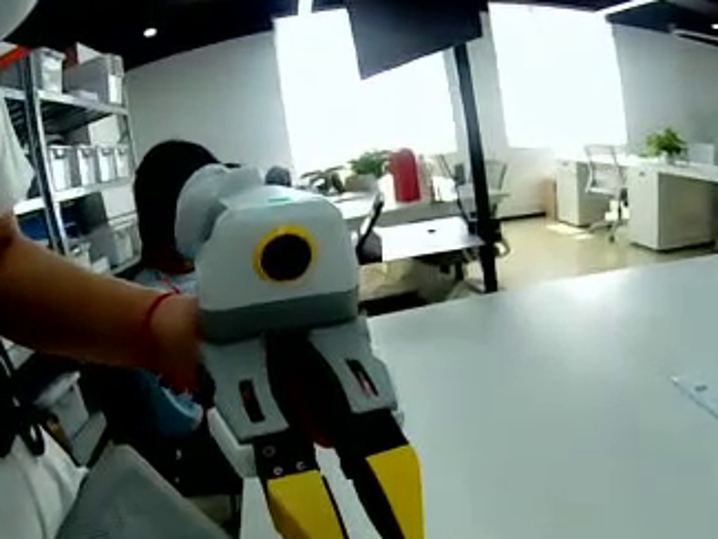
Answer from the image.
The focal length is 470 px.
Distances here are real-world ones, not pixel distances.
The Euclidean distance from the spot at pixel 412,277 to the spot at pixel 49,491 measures 3001 mm.
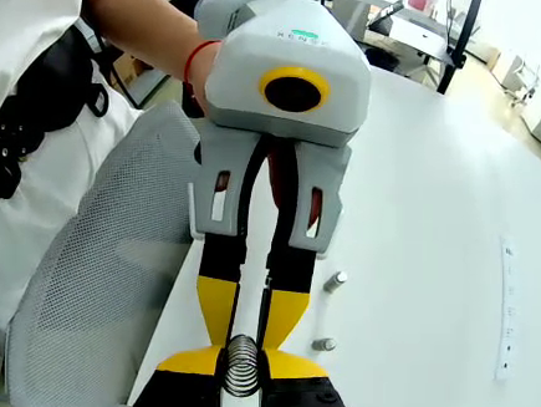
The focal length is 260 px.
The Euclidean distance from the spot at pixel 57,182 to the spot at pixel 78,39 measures 142 mm.
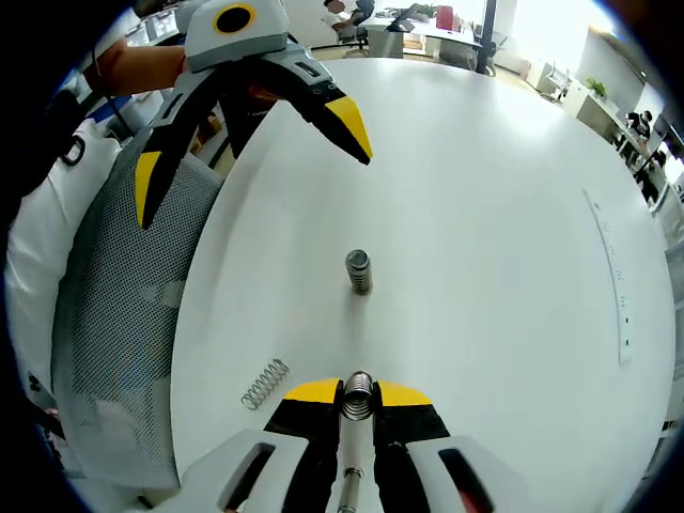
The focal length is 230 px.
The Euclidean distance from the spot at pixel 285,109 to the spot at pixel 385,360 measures 408 mm.
